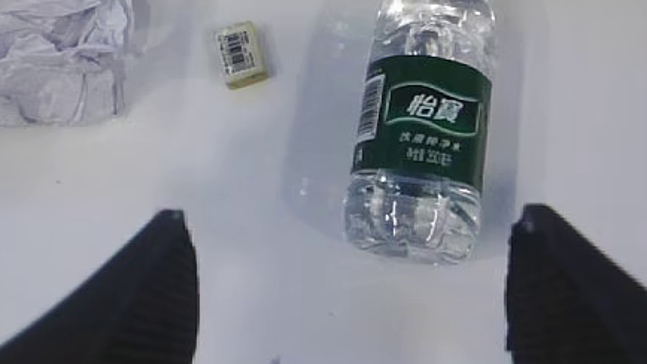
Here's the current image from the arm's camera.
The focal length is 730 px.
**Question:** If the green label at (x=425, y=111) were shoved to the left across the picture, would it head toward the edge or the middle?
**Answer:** the middle

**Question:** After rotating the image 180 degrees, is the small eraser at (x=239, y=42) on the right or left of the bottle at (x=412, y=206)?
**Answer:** right

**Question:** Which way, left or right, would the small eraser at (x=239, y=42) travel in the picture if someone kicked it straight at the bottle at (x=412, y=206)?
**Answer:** right

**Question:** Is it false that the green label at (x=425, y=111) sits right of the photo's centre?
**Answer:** no

